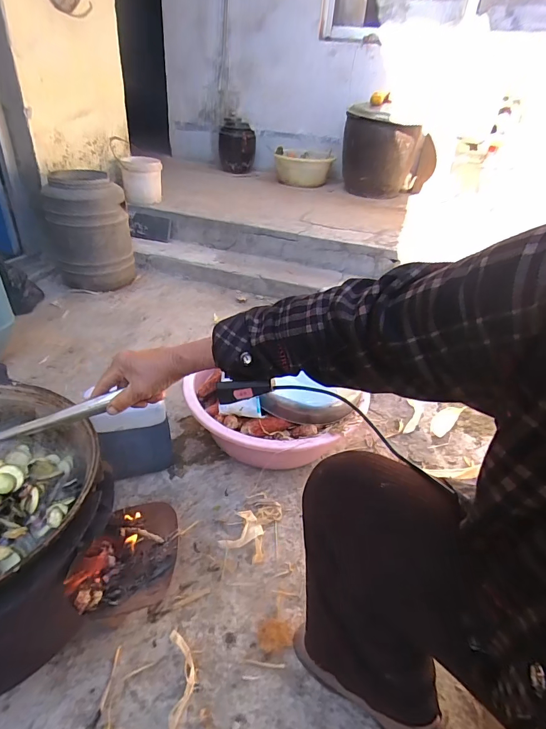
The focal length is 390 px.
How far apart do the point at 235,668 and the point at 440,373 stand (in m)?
0.60

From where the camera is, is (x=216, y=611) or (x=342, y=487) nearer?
(x=342, y=487)

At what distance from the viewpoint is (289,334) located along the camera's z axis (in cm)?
39.2

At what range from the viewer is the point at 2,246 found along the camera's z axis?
5.633 feet

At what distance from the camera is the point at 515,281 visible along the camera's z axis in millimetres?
208

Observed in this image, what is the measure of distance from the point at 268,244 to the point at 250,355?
1.56m

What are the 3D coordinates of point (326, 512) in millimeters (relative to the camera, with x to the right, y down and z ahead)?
(54, 148, 387)

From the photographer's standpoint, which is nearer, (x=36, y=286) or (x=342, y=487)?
(x=342, y=487)

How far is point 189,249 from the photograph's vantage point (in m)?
1.96

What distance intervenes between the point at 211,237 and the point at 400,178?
142.8 cm

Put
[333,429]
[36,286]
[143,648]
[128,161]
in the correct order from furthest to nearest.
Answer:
[128,161] → [36,286] → [333,429] → [143,648]

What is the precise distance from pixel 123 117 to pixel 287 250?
42.71 inches

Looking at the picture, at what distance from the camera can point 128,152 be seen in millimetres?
2026

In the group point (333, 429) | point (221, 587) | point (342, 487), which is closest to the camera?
point (342, 487)

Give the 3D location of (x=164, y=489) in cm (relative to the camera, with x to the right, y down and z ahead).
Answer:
(-24.5, 28.1, 87.0)

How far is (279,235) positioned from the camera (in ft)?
6.01

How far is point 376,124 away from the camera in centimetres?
229.8

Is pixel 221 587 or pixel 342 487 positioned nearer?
pixel 342 487

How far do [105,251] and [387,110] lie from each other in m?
1.87

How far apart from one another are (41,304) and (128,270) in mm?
391

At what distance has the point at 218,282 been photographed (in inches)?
70.21

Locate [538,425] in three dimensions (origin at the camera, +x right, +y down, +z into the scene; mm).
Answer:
(131, 30, 191)

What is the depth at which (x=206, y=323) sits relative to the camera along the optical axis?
5.159ft
